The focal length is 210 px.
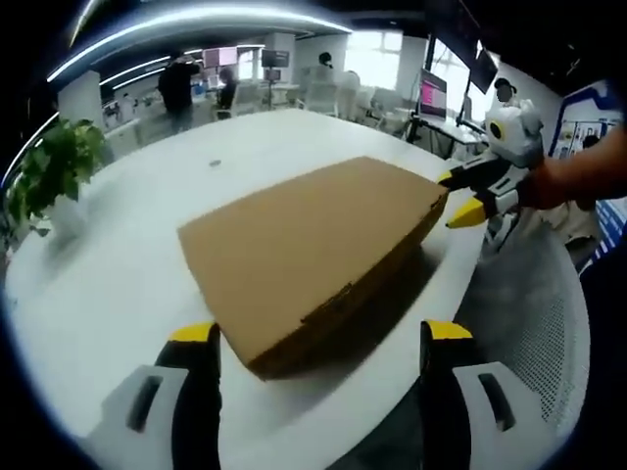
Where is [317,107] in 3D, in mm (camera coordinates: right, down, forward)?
(-45, -1723, 2450)

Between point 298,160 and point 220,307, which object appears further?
point 298,160

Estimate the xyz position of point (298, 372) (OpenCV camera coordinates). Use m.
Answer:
(-0.022, 0.136, 0.169)

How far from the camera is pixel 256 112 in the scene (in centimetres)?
240.5

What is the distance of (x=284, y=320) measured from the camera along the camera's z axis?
4.37 inches

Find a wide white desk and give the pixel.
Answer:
[118, 264]

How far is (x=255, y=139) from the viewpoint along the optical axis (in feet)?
2.04

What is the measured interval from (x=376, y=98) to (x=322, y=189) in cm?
495.5

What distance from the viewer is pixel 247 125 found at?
2.527 feet

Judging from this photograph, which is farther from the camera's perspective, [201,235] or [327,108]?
[327,108]

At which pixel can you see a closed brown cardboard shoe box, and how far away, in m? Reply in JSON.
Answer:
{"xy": [309, 240], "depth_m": 0.164}

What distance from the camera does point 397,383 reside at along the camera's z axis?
16.1 cm

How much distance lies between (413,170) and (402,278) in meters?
0.40

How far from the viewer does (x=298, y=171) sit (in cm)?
45.7

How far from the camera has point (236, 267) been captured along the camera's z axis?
140 millimetres

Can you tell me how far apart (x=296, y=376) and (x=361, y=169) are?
26.1cm

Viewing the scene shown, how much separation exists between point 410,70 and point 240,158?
16.115 feet

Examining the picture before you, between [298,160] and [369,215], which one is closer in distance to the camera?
[369,215]

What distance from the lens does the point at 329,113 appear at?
2590 millimetres
